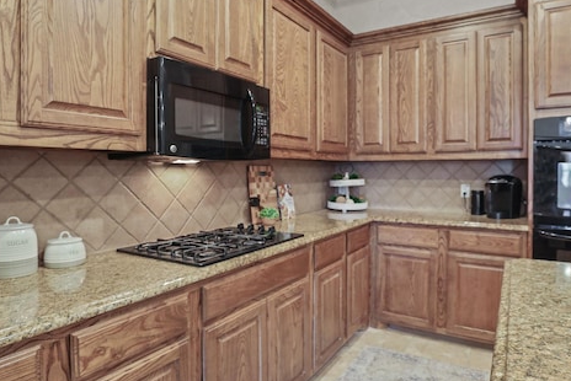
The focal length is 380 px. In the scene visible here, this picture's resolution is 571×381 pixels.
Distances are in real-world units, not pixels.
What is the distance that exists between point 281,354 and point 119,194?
1.08 m

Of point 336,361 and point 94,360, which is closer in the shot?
point 94,360

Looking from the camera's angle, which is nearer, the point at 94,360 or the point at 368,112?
the point at 94,360

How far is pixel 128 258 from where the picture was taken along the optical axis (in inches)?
64.0

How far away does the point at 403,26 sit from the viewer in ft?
9.63

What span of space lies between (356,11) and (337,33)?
2.52ft

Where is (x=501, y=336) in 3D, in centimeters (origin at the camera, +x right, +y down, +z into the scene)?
(49, 33, 87)

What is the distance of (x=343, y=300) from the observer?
100 inches

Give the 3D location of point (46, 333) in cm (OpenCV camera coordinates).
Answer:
(-59, 35, 101)

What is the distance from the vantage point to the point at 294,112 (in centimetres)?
248

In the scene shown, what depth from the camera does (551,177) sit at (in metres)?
2.29

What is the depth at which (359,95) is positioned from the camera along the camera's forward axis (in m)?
3.21

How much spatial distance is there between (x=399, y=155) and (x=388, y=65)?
2.46 feet

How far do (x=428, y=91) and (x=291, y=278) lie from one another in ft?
6.28

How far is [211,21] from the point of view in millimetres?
1807

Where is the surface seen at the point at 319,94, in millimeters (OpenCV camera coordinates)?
(251, -709, 2748)

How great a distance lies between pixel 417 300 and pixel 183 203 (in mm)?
1789

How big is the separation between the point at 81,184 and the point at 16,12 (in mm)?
724

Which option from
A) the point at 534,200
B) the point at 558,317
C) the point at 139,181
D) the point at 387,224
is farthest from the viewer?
the point at 387,224

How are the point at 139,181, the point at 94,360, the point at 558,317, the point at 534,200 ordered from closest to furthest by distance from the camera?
1. the point at 558,317
2. the point at 94,360
3. the point at 139,181
4. the point at 534,200

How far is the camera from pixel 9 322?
97 centimetres

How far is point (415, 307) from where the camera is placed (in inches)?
110
